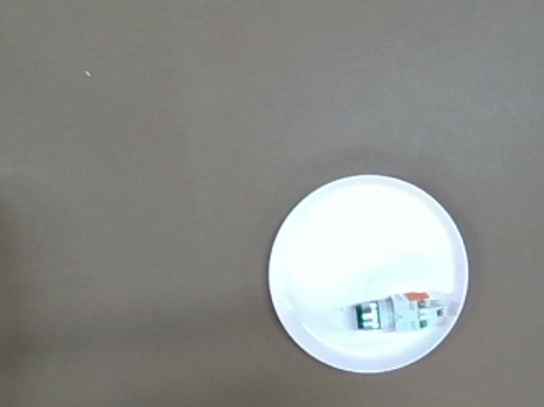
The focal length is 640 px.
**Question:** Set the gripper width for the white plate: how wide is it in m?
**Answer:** 0.185 m

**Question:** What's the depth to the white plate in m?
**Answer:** 0.599 m

